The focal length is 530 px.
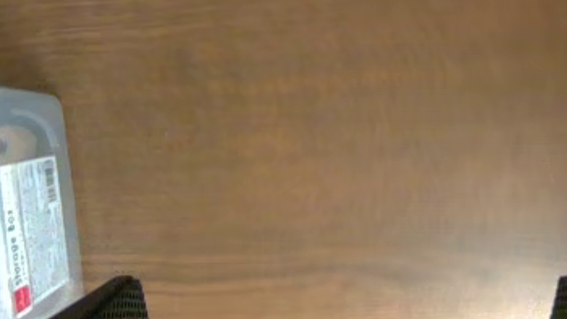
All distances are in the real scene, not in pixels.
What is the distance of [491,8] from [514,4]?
15mm

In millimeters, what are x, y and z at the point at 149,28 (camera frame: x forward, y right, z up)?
(357, -89, 88)

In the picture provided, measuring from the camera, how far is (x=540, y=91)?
1.066 ft

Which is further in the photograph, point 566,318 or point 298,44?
point 298,44

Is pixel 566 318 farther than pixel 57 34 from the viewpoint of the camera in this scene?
No

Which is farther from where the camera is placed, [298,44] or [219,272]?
[219,272]

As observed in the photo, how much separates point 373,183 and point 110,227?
18.0cm

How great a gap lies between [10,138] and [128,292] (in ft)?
0.814

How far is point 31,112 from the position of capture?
1.097 ft

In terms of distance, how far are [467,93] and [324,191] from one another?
0.114 m

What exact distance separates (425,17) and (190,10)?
0.156 metres

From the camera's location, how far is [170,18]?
354 mm

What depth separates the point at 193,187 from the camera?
0.365 metres

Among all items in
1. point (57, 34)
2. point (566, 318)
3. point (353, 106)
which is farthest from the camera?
point (57, 34)

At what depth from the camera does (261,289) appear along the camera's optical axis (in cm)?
36.6

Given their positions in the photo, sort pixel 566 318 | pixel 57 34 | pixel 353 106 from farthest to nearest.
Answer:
pixel 57 34 > pixel 353 106 > pixel 566 318

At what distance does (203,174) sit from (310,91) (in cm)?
9.1

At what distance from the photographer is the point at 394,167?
344mm

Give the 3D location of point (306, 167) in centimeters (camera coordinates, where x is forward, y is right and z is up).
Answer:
(35.2, 1.6, -0.5)

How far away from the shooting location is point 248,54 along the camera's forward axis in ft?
1.146

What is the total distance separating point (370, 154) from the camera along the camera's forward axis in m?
0.346

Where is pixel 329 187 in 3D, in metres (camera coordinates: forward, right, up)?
(0.352, 0.031, -0.018)

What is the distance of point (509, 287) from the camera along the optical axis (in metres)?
0.343
